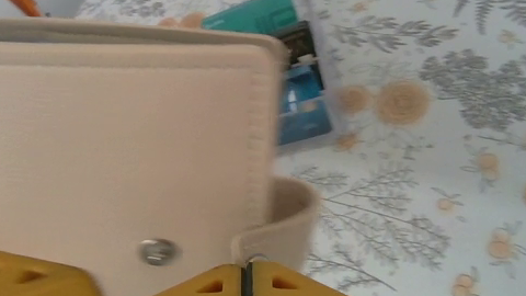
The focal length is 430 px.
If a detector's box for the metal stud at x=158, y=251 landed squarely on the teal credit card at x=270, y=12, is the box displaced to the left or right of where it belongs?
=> Right
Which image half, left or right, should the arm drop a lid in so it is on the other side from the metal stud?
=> Right
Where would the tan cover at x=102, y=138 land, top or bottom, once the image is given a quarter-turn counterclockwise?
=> Bottom
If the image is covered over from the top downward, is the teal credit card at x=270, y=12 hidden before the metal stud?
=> Yes
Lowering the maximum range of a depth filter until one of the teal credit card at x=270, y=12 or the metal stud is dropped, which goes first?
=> The teal credit card
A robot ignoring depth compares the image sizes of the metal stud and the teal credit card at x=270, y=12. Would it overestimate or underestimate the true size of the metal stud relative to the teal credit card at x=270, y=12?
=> Overestimate
